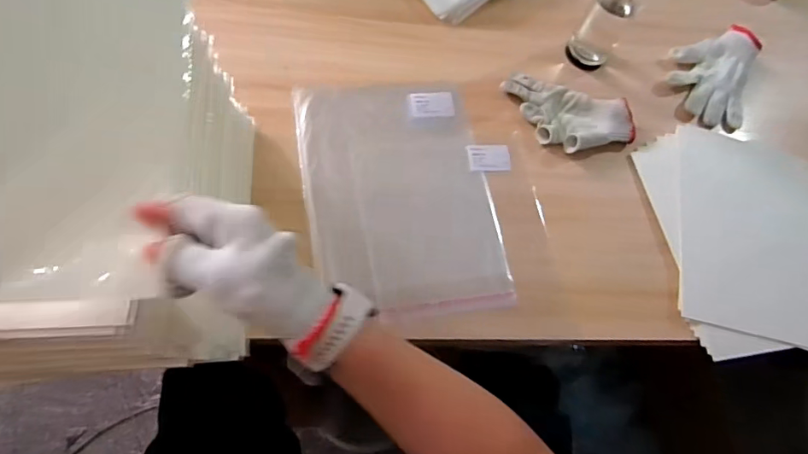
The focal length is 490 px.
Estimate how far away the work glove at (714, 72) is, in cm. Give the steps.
Edge pixels: (734, 24), (707, 128)
Actual size ≈ 16.3 cm
Apparent size = √((734 − 707)² + (128 − 24)²) = 107 px
Depth = focal length × actual size ÷ apparent size = 490 × 16.3 ÷ 107 = 74.6 cm
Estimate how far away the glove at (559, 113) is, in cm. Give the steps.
Edge pixels: (502, 89), (634, 122)
Actual size ≈ 18.9 cm
Apparent size = √((634 − 502)² + (122 − 89)²) = 136 px
Depth = focal length × actual size ÷ apparent size = 490 × 18.9 ÷ 136 = 68.1 cm
